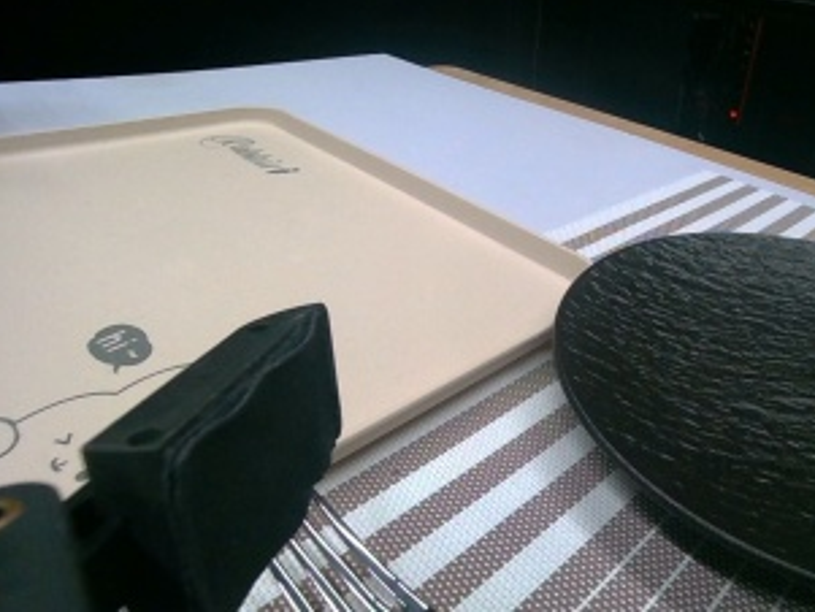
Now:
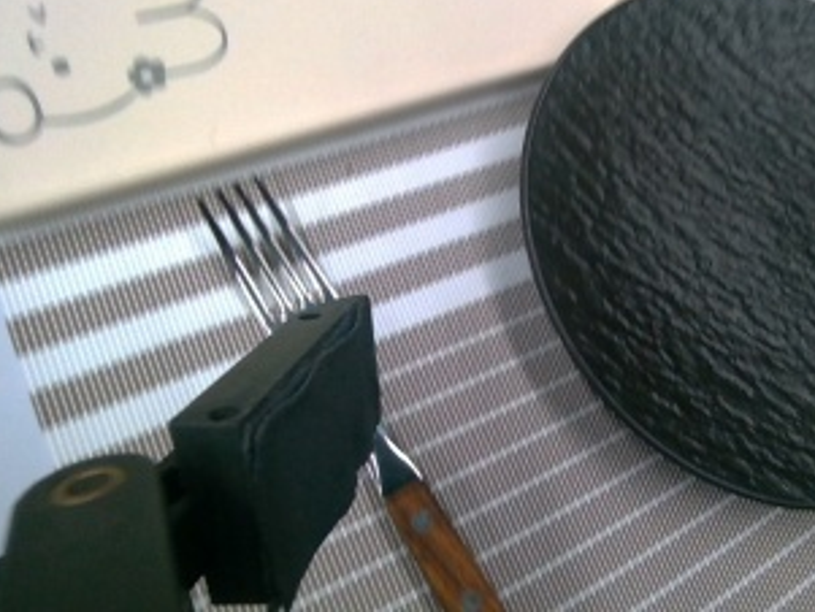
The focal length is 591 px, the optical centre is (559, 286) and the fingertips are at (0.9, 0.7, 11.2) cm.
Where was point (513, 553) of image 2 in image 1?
out of view
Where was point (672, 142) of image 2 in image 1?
[682, 351]
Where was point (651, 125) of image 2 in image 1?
[657, 345]
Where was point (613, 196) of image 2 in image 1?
[659, 401]
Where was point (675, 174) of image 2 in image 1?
[701, 372]
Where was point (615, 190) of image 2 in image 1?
[659, 396]
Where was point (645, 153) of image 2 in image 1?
[665, 364]
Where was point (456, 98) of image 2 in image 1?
[480, 382]
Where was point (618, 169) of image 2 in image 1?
[650, 381]
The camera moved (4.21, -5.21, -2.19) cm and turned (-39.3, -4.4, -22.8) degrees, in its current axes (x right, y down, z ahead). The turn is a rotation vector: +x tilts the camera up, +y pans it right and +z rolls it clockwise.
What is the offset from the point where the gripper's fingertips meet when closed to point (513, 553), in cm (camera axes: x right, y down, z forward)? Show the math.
In image 1: out of view, so can't triangulate
Estimated depth ≈ 18.7 cm
Right of the camera = (x − centre x) × depth ÷ focal length = (513 − 559) × 18.7 ÷ 591 = -1.5 cm
Down from the camera = (y − centre y) × depth ÷ focal length = (553 − 286) × 18.7 ÷ 591 = 8.4 cm
Offset = (right, down, depth) − fingertips = (-1.5, 8.4, 18.7) − (0.9, 0.7, 11.2) = (-2.4, 7.7, 7.5) cm
If I closed now, would that point be between the fingertips? no
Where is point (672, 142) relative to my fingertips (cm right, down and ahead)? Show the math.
In image 1: (682, 351)
Lens distortion: small
With the camera's turn undone = (682, 351) rotated by (39.3, 4.4, 22.8) degrees = (803, -21)
Parallax in y = -21 − 142 = -163 px
Pixels from centre = -21 − 286 = -307 px
Depth = (focal length × move down − pixels from centre × move ahead) ÷ parallax = (591 × (-5.21) − (-307) × (-2.19)) ÷ (-163) = (-3079.11 − 672.33) ÷ (-163) = -3751.44 ÷ (-163) = 23.0 cm
Right of the camera = (x − centre x) × depth ÷ focal length = (672 − 559) × 23.0 ÷ 591 = 4.4 cm
Down from the camera = (y − centre y) × depth ÷ focal length = (142 − 286) × 23.0 ÷ 591 = -5.6 cm
Offset = (right, down, depth) − fingertips = (4.4, -5.6, 23.0) − (0.9, 0.7, 11.2) = (3.5, -6.3, 11.8) cm
If I closed now, would that point be between the fingertips? no
